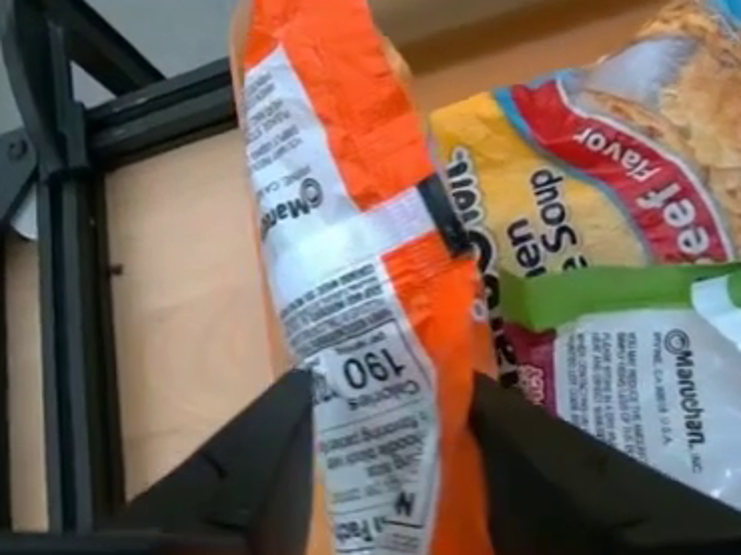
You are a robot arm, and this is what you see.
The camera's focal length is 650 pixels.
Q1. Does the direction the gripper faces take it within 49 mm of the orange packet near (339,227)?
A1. Yes

